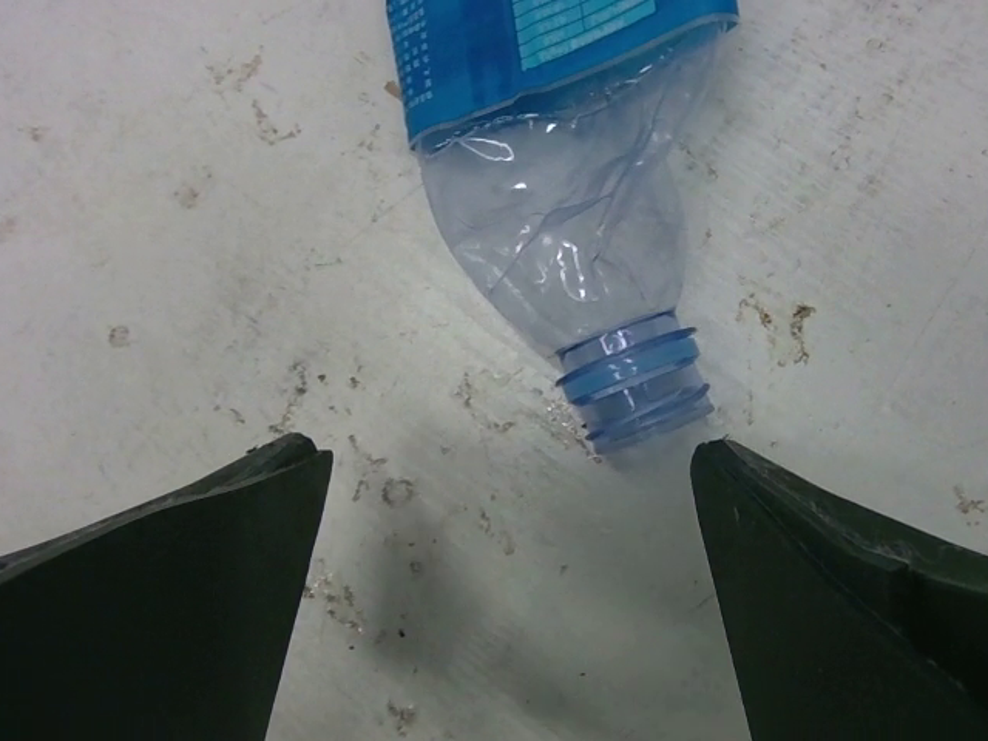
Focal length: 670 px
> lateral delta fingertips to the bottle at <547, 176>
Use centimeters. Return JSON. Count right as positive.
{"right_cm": 1.0}
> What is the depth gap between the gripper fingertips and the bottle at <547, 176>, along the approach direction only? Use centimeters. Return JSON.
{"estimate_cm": 7.3}
